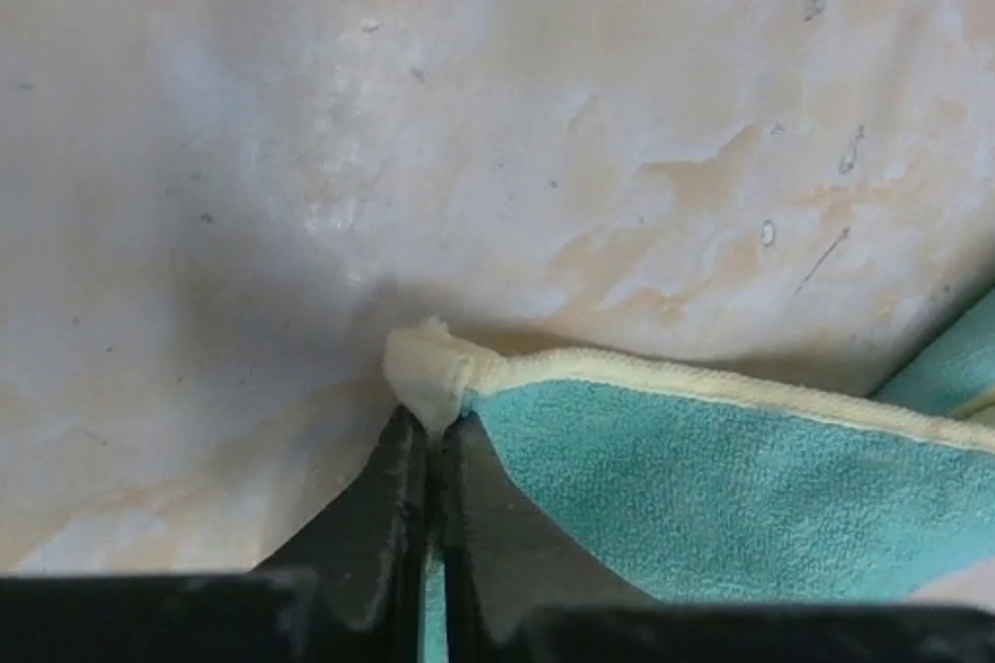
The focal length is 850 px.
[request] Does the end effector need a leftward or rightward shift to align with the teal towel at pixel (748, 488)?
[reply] right
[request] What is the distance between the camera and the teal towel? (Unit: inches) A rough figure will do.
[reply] 7
